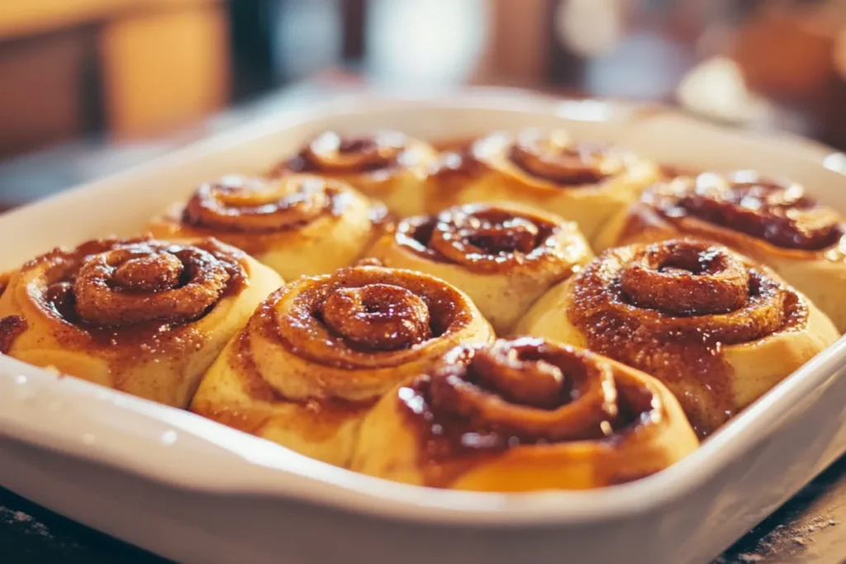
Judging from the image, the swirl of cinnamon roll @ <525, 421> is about 7.5 cm long.
